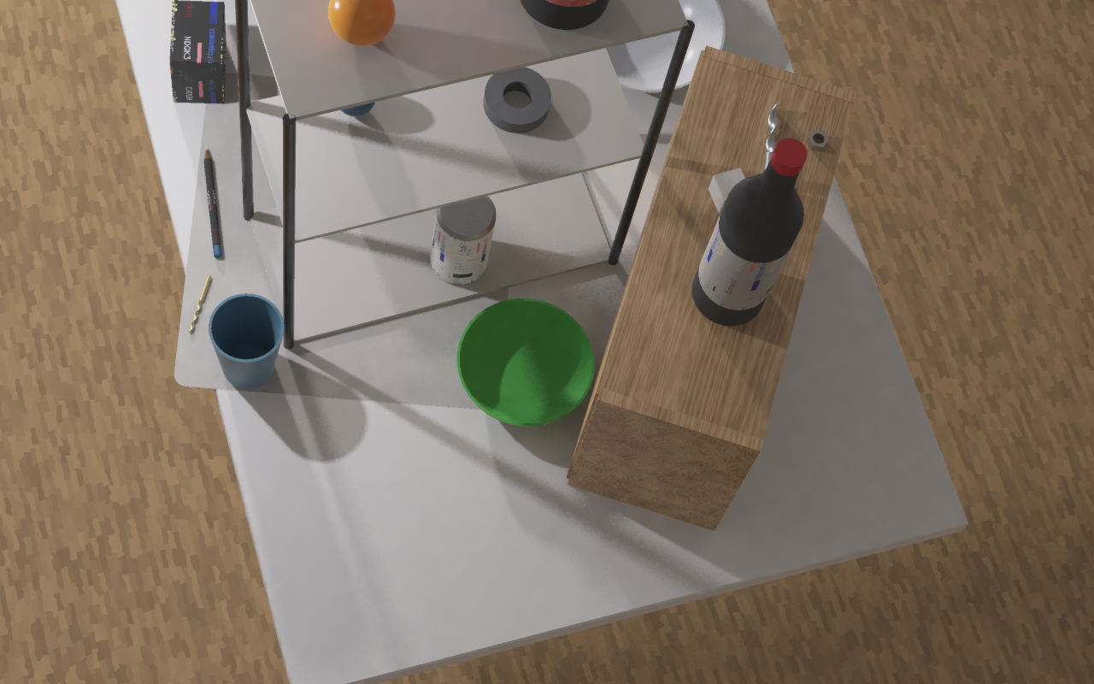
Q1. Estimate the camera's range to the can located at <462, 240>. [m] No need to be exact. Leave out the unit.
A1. 2.3

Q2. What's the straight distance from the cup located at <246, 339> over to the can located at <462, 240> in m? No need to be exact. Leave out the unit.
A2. 0.3

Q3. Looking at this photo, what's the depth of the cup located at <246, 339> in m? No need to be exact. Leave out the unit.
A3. 2.4

